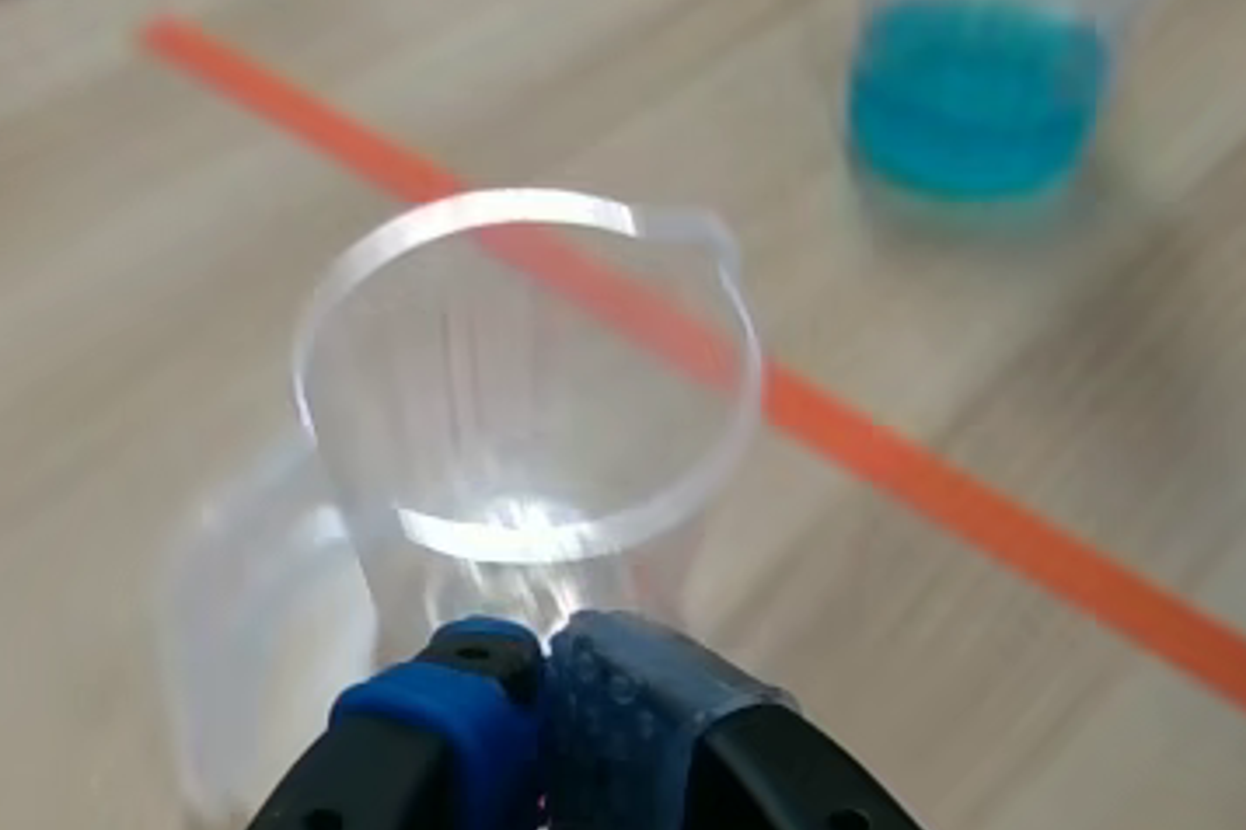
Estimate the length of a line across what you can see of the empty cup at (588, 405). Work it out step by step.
Actual size ≈ 9.6 cm
Edge pixels: (305, 439), (759, 385)
Apparent size = √((759 - 305)² + (439 - 385)²) = 457 px
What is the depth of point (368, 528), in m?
0.267
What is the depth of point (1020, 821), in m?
0.305
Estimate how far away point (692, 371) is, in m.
0.305
